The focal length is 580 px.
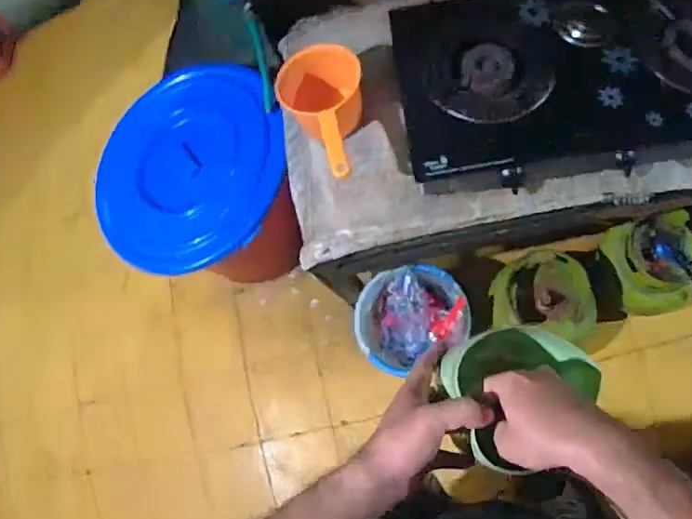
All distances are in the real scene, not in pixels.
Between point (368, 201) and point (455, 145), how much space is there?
7.18 inches

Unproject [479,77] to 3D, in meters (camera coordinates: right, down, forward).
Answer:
(0.215, -0.312, 0.930)

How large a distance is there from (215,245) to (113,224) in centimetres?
27.2

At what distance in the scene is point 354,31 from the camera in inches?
42.09

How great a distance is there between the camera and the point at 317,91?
111.2cm

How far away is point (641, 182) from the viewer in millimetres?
906

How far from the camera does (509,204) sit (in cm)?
94.0

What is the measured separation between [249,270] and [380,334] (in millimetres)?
499

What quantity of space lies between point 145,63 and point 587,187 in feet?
5.14

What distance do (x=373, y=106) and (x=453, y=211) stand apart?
25.3 centimetres

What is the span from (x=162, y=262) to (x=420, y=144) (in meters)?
0.63

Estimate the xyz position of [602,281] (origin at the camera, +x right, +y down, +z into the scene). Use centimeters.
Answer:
(58.0, 4.8, 122.0)

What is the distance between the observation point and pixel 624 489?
1.159ft

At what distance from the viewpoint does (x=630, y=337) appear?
4.102 ft

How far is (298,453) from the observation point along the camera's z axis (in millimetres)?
1435

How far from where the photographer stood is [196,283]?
1603 millimetres

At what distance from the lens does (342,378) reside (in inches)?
59.02

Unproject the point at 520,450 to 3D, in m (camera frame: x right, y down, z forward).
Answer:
(0.134, 0.152, 0.425)
